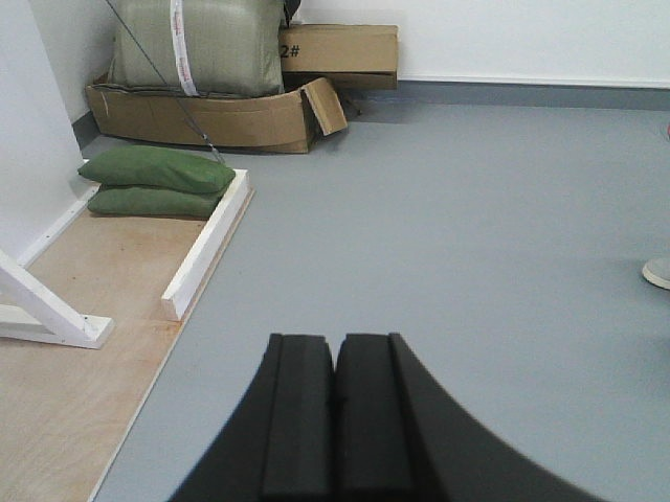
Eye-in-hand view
**Question:** What distance separates the point at (x=17, y=323) from the camera? In meters, please.
**Answer:** 1.3 metres

**Question:** What's the distance from my viewpoint to the point at (x=245, y=228)? In meters, please.
**Answer:** 1.7 metres

**Question:** Tell me the distance from the camera to the point at (x=15, y=443). In meters, please.
**Answer:** 1.1 metres

